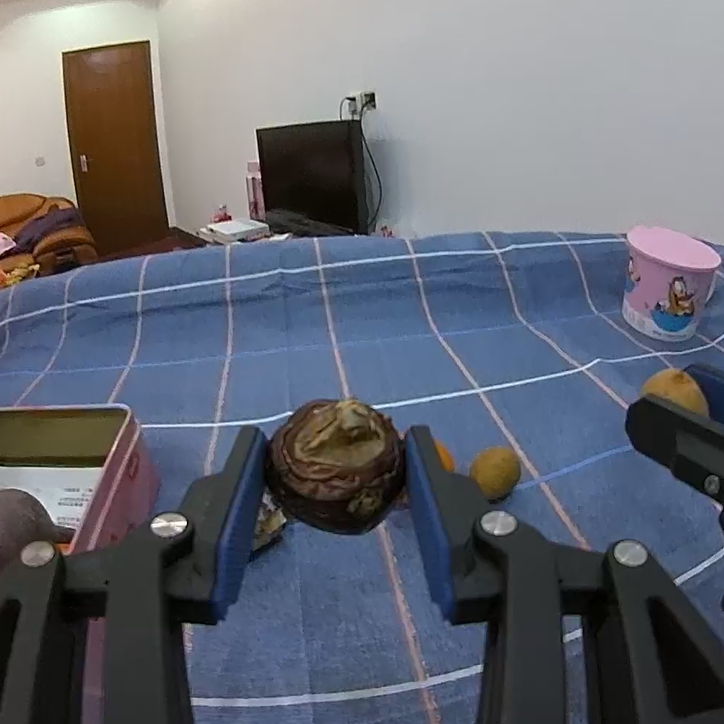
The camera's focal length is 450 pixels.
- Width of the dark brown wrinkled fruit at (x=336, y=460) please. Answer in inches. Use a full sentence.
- The real-world width of the dark brown wrinkled fruit at (x=336, y=460) is close to 1.4 in.
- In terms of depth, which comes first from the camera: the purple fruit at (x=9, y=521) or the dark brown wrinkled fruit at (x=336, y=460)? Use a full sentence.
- Looking at the purple fruit at (x=9, y=521) and the dark brown wrinkled fruit at (x=336, y=460), what sits nearer the lens is the dark brown wrinkled fruit.
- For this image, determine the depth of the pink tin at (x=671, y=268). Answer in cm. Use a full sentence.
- The depth of the pink tin at (x=671, y=268) is 30.8 cm.
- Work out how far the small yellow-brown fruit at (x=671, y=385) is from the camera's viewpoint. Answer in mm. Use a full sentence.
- In camera coordinates, the small yellow-brown fruit at (x=671, y=385) has a depth of 109 mm.
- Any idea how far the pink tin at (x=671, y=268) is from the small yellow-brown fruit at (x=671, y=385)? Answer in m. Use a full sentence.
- A straight line from the pink tin at (x=671, y=268) to the small yellow-brown fruit at (x=671, y=385) would be 0.282 m long.
